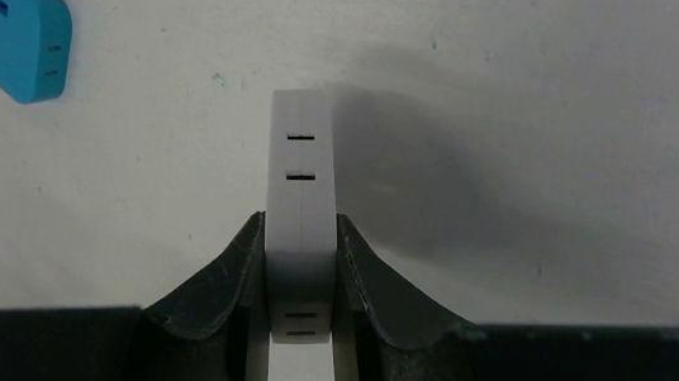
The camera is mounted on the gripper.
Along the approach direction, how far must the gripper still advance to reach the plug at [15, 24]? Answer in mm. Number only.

113

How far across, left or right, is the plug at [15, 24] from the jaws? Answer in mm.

left 133

